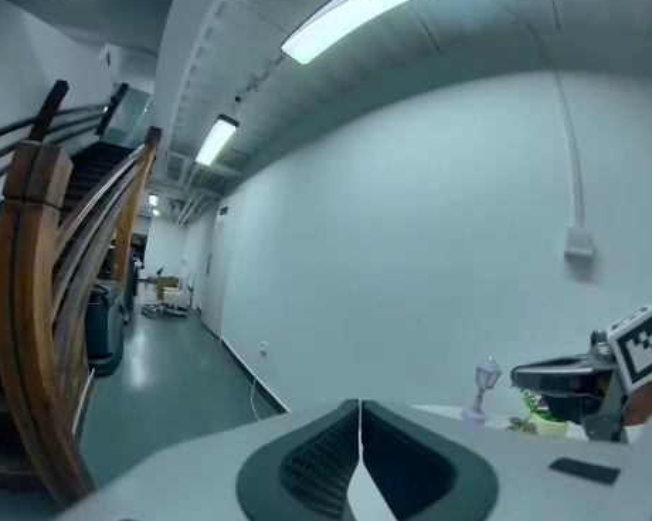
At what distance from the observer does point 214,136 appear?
199.0 centimetres

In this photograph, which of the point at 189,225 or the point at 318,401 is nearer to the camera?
the point at 318,401

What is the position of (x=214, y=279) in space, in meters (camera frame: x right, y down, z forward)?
(-1.614, 0.240, 3.001)

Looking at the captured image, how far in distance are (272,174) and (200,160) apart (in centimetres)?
118.0

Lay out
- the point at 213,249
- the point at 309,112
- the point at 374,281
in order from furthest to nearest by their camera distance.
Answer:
the point at 213,249
the point at 309,112
the point at 374,281

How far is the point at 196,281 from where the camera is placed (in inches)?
171.19

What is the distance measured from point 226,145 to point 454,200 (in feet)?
9.862

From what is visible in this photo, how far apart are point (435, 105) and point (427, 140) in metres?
0.239

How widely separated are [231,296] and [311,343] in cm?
154.8

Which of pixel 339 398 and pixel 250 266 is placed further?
pixel 250 266

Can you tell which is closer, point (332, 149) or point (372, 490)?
point (372, 490)

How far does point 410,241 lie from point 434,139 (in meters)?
0.521

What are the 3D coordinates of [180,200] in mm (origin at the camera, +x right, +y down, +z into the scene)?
(-3086, -1339, 4256)

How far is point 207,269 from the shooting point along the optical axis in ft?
10.947

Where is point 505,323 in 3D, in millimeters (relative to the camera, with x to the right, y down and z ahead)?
(580, 190, 528)

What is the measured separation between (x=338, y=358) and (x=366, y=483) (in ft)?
2.691

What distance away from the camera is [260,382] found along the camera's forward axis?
1.631 metres

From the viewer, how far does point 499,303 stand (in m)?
0.557

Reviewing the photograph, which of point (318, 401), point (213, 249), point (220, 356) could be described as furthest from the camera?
point (213, 249)

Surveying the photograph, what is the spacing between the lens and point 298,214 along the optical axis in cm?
160.8

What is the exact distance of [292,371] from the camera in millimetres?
1323

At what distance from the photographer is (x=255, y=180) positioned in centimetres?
254.8

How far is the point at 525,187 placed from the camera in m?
0.560
